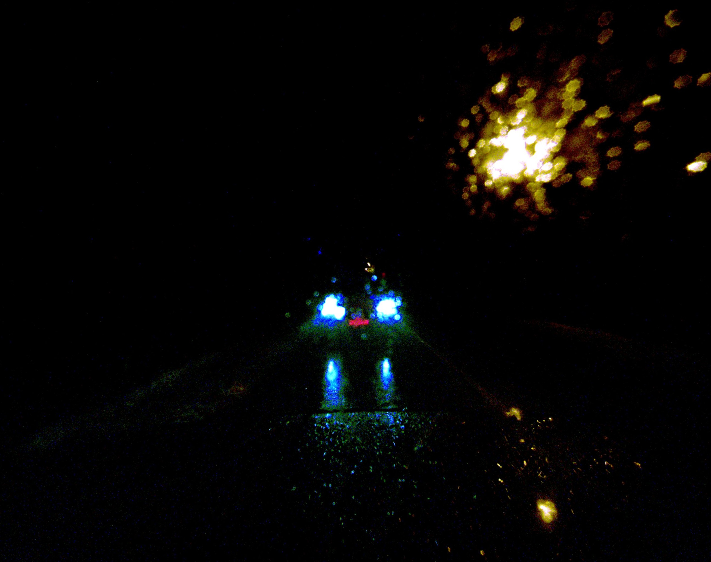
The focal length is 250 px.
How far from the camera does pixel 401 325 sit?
29.4 ft

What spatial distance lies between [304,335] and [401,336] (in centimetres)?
298

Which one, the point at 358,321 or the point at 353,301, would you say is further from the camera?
the point at 353,301

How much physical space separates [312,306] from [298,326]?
23.4ft

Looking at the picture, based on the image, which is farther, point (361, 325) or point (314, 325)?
point (314, 325)

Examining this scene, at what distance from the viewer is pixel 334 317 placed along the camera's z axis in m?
6.58

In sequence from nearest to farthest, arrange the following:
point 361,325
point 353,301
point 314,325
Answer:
point 361,325, point 353,301, point 314,325

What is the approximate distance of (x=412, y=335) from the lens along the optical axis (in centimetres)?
733

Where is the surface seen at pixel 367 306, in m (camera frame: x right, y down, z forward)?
(0.27, 0.60, 6.52)

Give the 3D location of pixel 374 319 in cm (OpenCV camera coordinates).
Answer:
(46, 89, 636)

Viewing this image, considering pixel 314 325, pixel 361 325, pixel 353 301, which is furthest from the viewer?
pixel 314 325

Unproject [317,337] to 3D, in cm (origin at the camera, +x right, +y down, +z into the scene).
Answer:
(-118, 162, 752)

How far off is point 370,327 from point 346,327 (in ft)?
1.98

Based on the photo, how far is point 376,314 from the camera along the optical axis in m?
6.45

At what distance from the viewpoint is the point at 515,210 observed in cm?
1171

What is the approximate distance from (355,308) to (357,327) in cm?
52

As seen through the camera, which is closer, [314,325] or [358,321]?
[358,321]

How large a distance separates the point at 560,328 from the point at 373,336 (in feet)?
20.6

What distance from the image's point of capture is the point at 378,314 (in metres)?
6.41

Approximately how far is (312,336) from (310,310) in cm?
687

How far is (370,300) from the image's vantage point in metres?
7.09

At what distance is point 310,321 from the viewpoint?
34.4 feet

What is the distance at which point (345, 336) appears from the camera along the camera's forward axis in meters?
6.30
